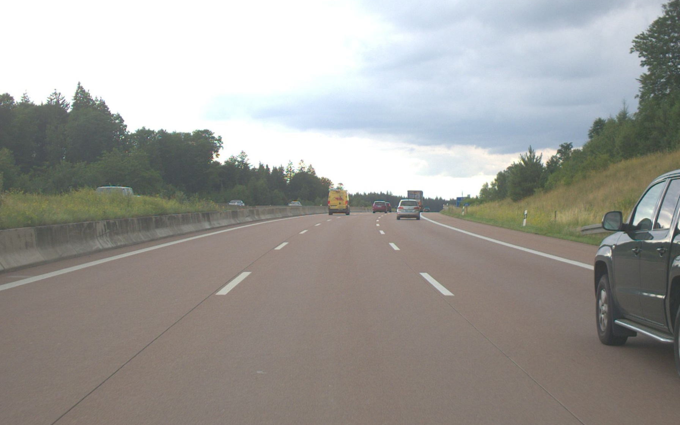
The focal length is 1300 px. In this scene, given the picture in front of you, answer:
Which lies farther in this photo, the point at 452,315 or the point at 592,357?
the point at 452,315

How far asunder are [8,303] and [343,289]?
565cm

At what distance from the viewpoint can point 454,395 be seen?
10.0 meters

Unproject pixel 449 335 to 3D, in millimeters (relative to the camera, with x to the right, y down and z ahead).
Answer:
(1204, 1343, 14324)

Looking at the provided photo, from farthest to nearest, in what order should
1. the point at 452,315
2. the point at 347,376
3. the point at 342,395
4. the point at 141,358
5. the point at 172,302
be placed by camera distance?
the point at 172,302
the point at 452,315
the point at 141,358
the point at 347,376
the point at 342,395

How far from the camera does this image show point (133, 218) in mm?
39667

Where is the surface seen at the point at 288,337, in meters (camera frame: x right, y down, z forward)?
(-0.56, 1.34, 14.00)

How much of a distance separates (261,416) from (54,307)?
29.5 ft

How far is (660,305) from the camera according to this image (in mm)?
11056

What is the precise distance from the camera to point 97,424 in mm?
8587

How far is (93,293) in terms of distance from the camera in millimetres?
19897

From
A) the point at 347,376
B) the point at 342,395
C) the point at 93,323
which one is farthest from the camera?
the point at 93,323

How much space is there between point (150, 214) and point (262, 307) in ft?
87.0

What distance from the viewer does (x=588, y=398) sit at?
392 inches

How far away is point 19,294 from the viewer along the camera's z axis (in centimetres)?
1929

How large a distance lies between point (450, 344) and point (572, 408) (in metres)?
3.98

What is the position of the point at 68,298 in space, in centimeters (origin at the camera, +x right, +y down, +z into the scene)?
(-391, 123, 1868)

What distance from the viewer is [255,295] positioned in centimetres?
1948

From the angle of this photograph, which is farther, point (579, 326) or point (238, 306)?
point (238, 306)

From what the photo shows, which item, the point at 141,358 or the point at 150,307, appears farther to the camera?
the point at 150,307

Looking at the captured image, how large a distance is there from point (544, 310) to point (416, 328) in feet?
10.1

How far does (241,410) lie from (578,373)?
3462 millimetres

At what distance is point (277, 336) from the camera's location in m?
14.1
